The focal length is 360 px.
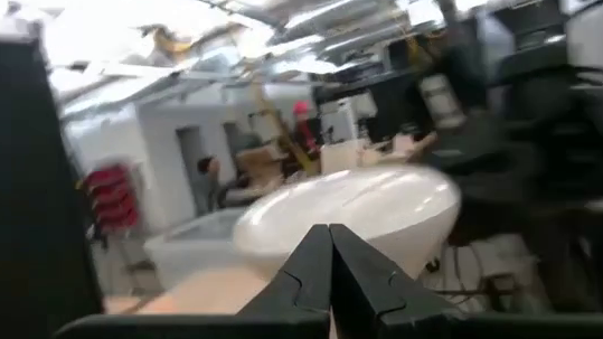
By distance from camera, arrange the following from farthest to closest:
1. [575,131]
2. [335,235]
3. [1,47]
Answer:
[1,47], [575,131], [335,235]

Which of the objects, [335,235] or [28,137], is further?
[28,137]

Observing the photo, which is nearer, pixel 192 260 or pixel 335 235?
pixel 335 235

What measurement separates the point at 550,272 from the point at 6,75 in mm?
1090

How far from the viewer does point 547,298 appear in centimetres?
23.8

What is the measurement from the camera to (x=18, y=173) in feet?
2.782

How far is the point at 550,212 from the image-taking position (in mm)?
228

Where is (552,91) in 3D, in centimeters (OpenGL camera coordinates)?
(18.0, 5.6, -26.0)

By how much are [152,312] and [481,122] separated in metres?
1.149

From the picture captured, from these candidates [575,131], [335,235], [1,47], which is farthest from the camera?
[1,47]

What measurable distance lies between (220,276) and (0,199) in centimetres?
54.0

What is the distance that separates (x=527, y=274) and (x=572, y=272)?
26mm

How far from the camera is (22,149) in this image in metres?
0.856

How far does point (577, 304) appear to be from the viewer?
233mm

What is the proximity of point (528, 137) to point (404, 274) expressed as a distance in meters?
0.212

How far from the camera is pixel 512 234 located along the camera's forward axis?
0.763ft

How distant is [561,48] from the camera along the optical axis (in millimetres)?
283

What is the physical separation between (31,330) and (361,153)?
1982 millimetres

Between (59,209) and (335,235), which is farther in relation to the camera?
(59,209)

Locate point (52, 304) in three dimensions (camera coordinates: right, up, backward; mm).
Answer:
(-629, -341, -894)

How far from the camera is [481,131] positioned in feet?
0.813

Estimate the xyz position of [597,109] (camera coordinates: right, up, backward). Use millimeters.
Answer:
(177, 36, -216)

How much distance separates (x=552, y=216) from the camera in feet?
0.750
